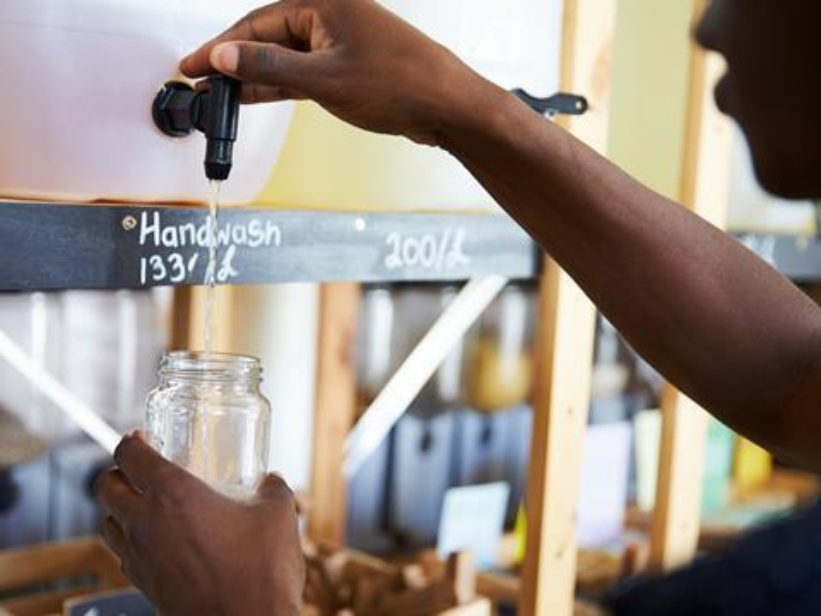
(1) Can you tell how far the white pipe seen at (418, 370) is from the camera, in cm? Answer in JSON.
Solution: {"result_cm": 164.3}
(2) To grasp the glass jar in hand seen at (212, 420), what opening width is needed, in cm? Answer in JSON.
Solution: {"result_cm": 8.1}
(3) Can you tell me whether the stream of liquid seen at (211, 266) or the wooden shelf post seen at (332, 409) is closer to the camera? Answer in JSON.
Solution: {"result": "stream of liquid"}
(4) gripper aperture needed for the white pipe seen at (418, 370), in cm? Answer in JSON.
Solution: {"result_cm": 2.6}
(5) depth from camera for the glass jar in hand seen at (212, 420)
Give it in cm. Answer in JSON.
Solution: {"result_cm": 127.6}
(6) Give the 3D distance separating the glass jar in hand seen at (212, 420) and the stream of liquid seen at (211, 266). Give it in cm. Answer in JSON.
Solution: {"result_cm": 11.2}
